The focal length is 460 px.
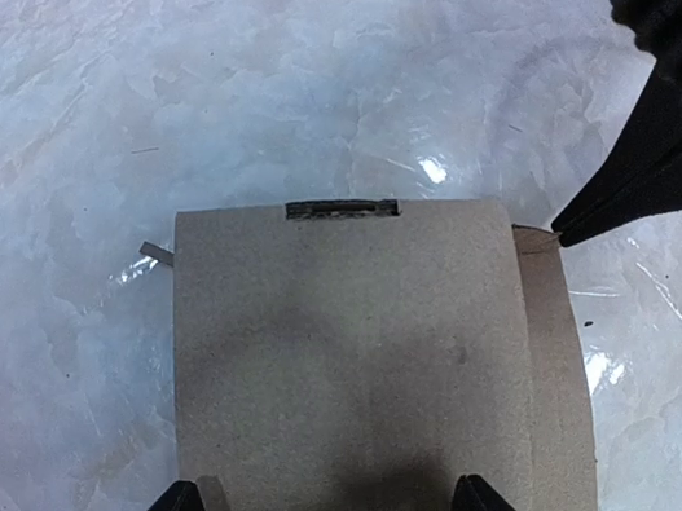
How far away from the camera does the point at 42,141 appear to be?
180 millimetres

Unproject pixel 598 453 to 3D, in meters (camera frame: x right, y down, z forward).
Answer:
(0.107, 0.080, 0.155)

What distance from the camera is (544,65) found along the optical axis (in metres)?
0.212

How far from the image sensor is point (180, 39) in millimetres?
201

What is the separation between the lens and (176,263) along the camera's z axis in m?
0.113

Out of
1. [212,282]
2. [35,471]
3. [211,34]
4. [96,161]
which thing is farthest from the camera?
[211,34]

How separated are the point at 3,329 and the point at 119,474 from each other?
0.079 m

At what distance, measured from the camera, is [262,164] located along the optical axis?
0.182 m

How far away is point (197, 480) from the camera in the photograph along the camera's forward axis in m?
0.095

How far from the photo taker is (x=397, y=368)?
0.352 feet

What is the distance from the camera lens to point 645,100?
0.349 feet

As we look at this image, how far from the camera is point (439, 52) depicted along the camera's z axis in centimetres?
20.7

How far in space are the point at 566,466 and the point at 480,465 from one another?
77mm

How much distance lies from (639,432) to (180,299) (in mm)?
189

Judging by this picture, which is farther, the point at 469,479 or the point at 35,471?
the point at 35,471

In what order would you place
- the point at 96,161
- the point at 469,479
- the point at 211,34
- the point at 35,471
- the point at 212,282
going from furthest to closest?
1. the point at 211,34
2. the point at 96,161
3. the point at 35,471
4. the point at 212,282
5. the point at 469,479

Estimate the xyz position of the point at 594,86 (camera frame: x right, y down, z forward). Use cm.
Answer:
(13.8, -9.3, 21.2)

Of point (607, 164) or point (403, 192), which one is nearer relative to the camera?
point (607, 164)

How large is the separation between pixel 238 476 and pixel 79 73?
206mm

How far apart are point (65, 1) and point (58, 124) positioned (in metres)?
0.099

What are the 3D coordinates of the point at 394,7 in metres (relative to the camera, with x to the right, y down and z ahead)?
(0.029, -0.131, 0.216)

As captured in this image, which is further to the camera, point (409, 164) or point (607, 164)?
point (409, 164)
